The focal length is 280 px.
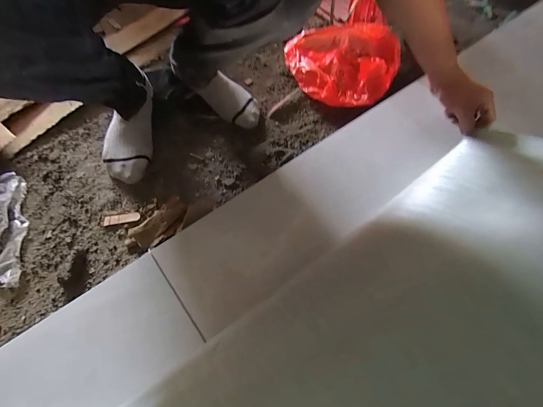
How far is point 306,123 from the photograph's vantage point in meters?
0.715

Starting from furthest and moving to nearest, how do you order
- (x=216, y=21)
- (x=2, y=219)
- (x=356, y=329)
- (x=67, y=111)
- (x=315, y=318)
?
1. (x=67, y=111)
2. (x=2, y=219)
3. (x=315, y=318)
4. (x=356, y=329)
5. (x=216, y=21)

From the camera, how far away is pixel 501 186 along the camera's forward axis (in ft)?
1.446

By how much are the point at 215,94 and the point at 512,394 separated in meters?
0.796

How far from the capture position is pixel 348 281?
0.464m

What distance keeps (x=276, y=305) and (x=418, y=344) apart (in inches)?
9.55

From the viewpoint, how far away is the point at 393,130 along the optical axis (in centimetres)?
68.6

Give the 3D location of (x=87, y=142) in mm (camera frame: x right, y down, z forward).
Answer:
(-449, -149, 674)

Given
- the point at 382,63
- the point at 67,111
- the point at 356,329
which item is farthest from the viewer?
the point at 382,63

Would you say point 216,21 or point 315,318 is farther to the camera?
point 315,318

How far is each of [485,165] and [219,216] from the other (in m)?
0.511

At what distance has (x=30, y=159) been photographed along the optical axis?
647 millimetres

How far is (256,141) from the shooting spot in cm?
68.7

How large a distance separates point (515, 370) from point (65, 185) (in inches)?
33.41

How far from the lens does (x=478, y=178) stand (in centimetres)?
46.7

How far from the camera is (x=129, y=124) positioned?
62.2cm

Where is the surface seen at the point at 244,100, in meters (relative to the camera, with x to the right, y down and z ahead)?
(-0.070, -0.267, 0.717)

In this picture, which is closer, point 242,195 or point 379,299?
point 379,299

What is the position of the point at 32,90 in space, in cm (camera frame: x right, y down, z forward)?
(-26.1, -12.3, 30.1)

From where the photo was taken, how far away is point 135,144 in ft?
2.032

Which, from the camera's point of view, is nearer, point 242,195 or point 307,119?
point 242,195

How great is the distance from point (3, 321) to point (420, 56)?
90.1 centimetres

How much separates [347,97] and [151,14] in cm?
70.8
